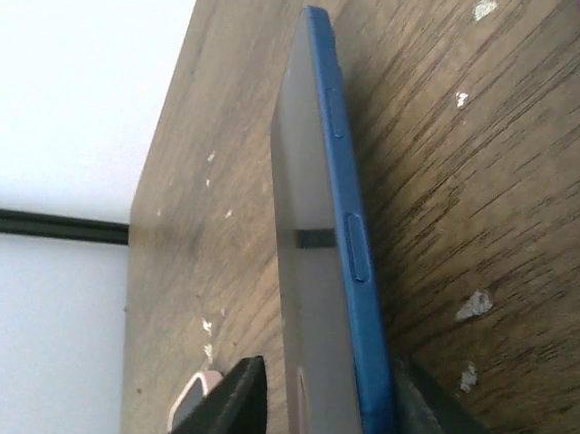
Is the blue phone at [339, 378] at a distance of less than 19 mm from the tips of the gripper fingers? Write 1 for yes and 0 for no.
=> 1
